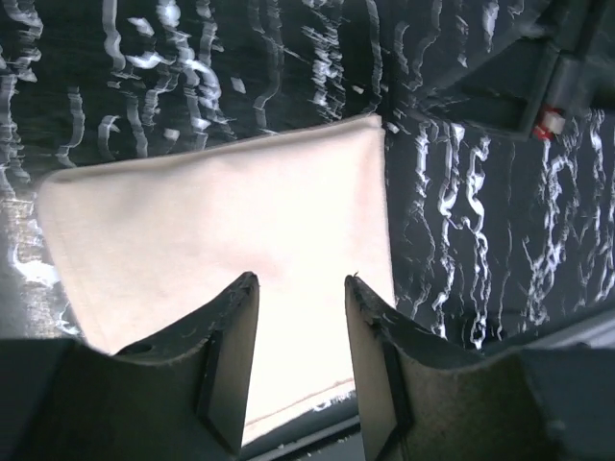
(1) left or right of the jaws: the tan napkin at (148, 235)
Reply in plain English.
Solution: Left.
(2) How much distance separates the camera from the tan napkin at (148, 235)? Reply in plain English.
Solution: Estimated at 26.0 centimetres.
